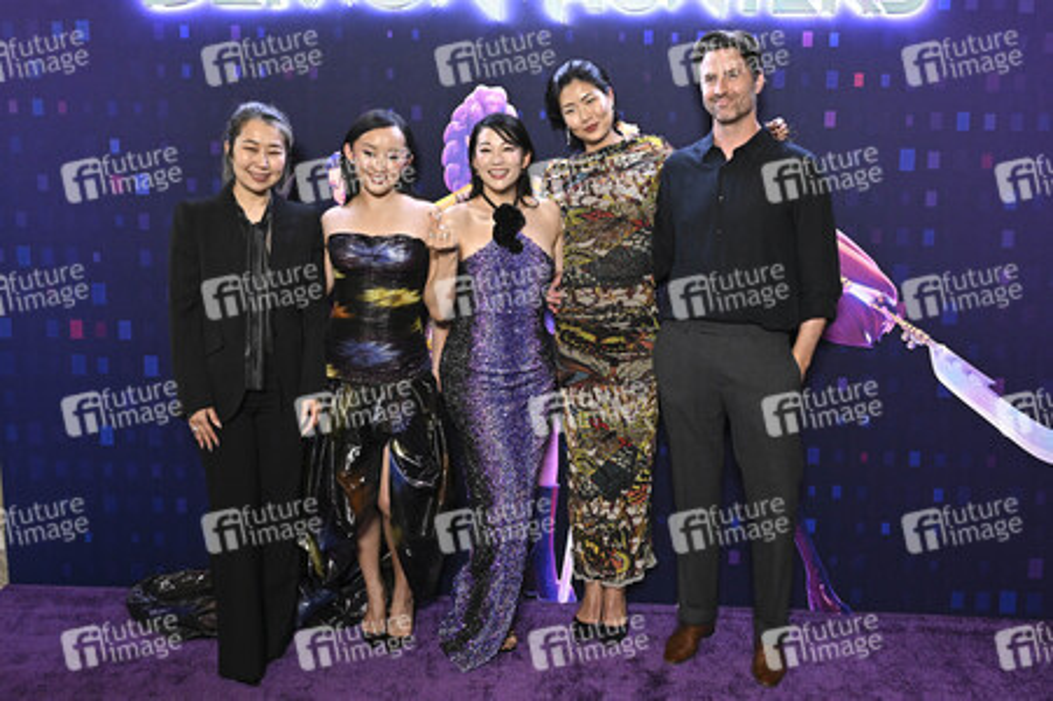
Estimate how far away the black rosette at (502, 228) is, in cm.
194.2
